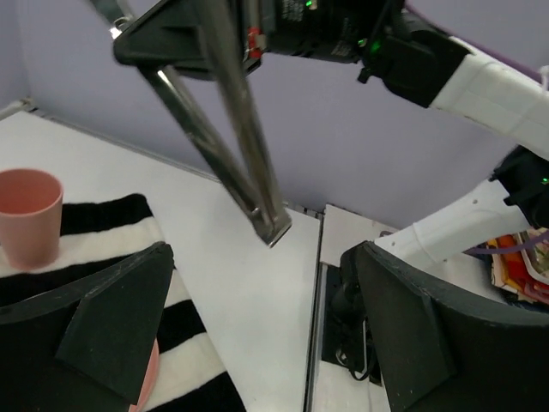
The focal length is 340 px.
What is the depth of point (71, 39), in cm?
66.9
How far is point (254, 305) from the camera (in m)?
0.552
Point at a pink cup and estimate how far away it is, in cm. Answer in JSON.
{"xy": [29, 215], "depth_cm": 39.1}
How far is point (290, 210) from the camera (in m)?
0.760
